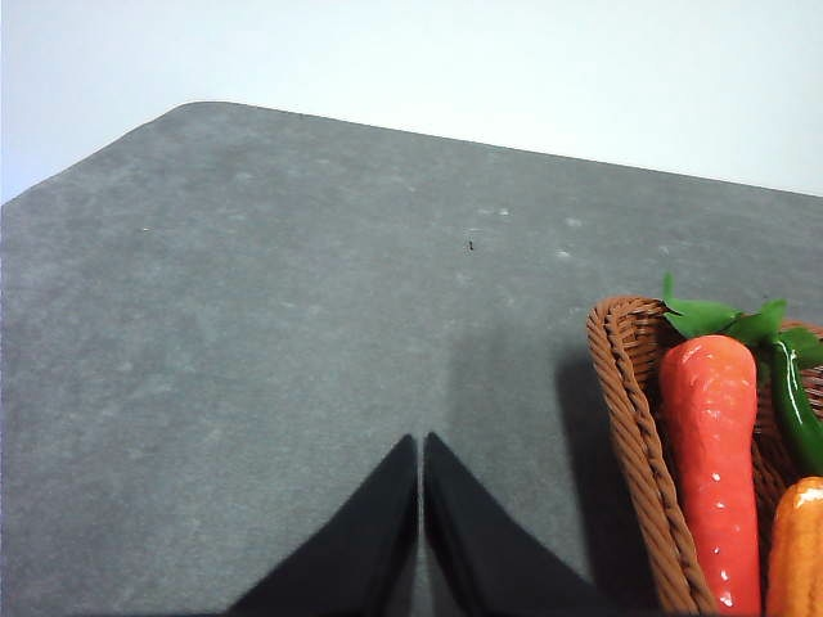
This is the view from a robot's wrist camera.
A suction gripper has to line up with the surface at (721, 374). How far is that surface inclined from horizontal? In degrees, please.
25
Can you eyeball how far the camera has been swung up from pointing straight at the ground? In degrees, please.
57
